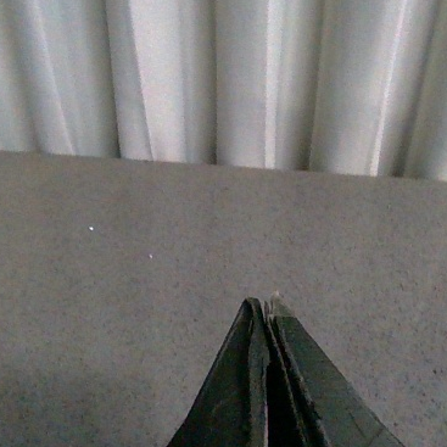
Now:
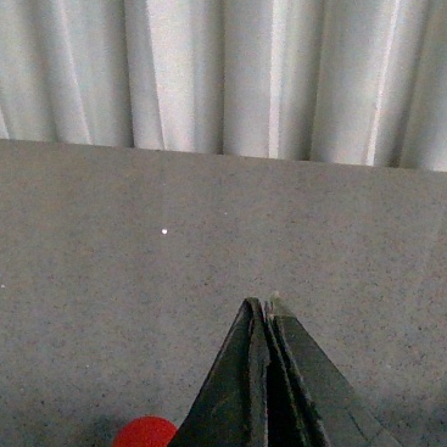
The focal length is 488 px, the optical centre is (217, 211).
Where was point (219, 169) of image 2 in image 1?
[212, 182]
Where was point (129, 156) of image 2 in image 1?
[115, 167]
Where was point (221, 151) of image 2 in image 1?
[213, 161]
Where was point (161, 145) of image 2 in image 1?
[149, 155]
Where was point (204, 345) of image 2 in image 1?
[192, 393]
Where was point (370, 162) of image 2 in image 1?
[374, 172]
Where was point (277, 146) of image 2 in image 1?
[273, 156]
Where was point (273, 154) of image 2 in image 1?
[269, 164]
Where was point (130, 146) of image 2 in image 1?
[116, 157]
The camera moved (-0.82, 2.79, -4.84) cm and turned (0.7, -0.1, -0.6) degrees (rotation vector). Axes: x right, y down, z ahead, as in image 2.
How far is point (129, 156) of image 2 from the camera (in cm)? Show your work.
Match in image 1: (115, 167)
Lens distortion: small
Corrected for the turn = (115, 167) rotated by (-0.7, 0.1, 0.6) degrees = (116, 172)
Shift in y = 172 − 156 = 16 px
Pixels from centre = 172 − 211 = -39 px
Depth = (focal length × move down − pixels from centre × move ahead) / shift = (488 × 2.79 − (-39) × (-4.84)) / 16 = (1361.52 − 188.76) / 16 = 1172.76 / 16 = 73.3 cm
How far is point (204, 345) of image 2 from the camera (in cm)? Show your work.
Match in image 1: (192, 393)
Lens distortion: small
Corrected for the turn = (192, 393) rotated by (-0.7, 0.1, 0.6) degrees = (191, 400)
Shift in y = 400 − 345 = 55 px
Pixels from centre = 400 − 211 = 189 px
Depth = (focal length × move down − pixels from centre × move ahead) / shift = (488 × 2.79 − 189 × (-4.84)) / 55 = (1361.52 − (-914.76)) / 55 = 2276.28 / 55 = 41.4 cm
